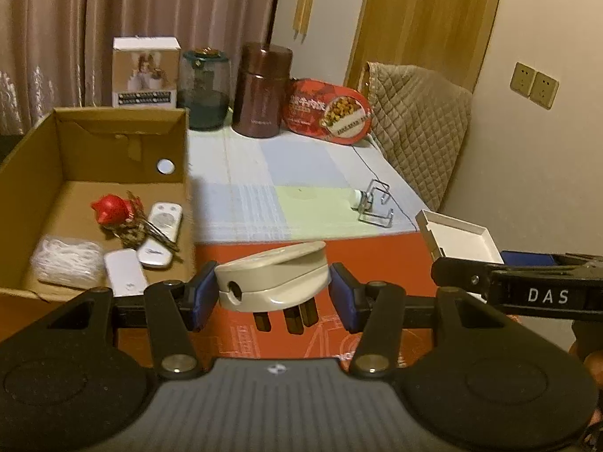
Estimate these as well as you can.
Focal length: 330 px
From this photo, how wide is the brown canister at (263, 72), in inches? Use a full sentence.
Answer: The physical width of the brown canister at (263, 72) comes out to 4.2 in.
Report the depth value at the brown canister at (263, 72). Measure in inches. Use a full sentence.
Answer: Relative to the camera, the brown canister at (263, 72) sits at a depth of 25.5 in.
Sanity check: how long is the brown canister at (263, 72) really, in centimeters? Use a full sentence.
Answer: The longest visible dimension of the brown canister at (263, 72) is 19.9 cm.
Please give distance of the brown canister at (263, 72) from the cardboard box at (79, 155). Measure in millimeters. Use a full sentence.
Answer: Going straight from the brown canister at (263, 72) to the cardboard box at (79, 155) covers 390 mm.
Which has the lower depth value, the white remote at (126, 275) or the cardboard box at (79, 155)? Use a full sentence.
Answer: Measured from the camera, the closer of the white remote at (126, 275) and the cardboard box at (79, 155) is the white remote.
